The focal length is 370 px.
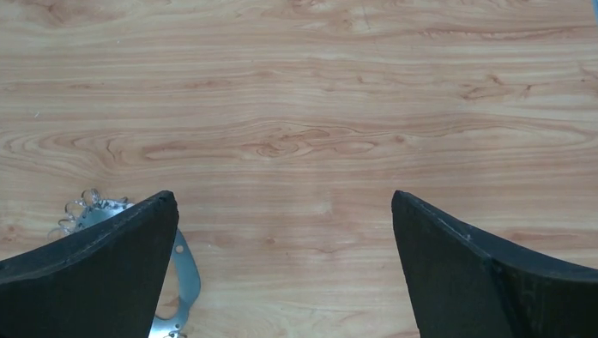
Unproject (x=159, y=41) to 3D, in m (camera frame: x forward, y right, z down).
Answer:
(0.430, -0.168, -0.153)

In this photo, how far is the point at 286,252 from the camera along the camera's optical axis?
1.265ft

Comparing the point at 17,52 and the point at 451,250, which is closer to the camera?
the point at 451,250

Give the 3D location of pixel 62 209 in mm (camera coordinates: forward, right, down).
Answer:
(384, -254, 44)

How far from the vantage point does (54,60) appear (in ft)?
1.375

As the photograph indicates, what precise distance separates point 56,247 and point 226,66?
0.365 m

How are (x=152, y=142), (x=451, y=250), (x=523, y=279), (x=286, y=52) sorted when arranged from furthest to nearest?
(x=286, y=52), (x=152, y=142), (x=451, y=250), (x=523, y=279)

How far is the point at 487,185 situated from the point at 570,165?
0.099 meters

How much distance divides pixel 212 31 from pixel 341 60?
16.0 cm

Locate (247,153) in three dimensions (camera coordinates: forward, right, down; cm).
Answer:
(40.6, -5.7, -1.7)

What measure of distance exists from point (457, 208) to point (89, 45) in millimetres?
463

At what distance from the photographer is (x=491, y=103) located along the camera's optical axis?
43.1cm

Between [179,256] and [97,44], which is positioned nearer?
[179,256]

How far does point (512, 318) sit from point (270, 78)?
0.387 metres

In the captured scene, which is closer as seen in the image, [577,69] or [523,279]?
[523,279]

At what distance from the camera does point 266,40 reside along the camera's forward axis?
17.15 inches

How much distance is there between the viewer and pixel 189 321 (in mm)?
368

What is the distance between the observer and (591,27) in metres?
0.458

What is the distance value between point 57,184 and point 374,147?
0.351 metres

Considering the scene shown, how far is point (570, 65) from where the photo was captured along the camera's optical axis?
1.461ft

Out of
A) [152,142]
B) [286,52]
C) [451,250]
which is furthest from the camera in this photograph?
[286,52]

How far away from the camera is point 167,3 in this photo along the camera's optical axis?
44.1 centimetres

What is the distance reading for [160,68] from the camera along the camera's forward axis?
1.387ft
